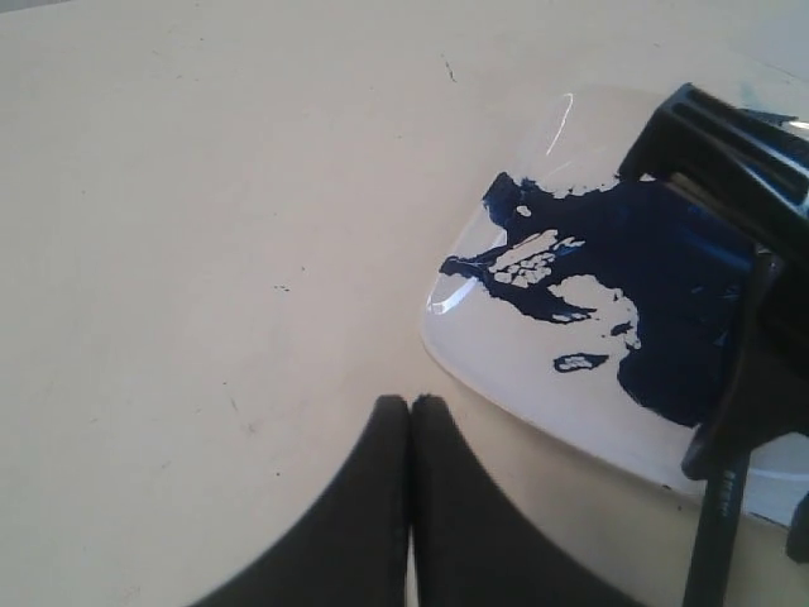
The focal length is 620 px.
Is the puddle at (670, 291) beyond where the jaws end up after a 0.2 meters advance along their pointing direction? nope
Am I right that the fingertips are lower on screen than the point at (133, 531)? nope
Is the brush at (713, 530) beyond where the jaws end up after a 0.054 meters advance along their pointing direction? yep
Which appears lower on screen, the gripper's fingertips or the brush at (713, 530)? the brush at (713, 530)
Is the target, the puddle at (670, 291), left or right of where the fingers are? right
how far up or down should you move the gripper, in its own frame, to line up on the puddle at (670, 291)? down: 0.037 meters
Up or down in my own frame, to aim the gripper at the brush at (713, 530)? down
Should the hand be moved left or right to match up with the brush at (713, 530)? right
